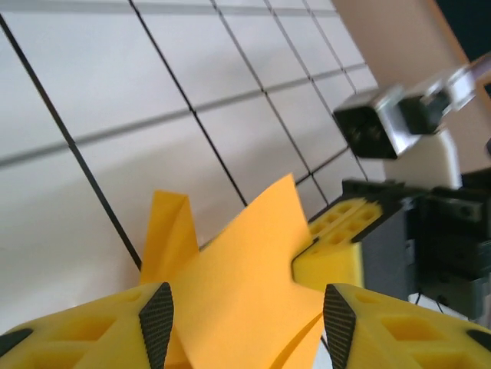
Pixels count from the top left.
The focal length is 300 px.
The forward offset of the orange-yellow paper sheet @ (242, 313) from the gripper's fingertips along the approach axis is 1.5in.
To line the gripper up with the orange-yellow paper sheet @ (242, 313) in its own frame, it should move 0.1in left and 2.1in down.
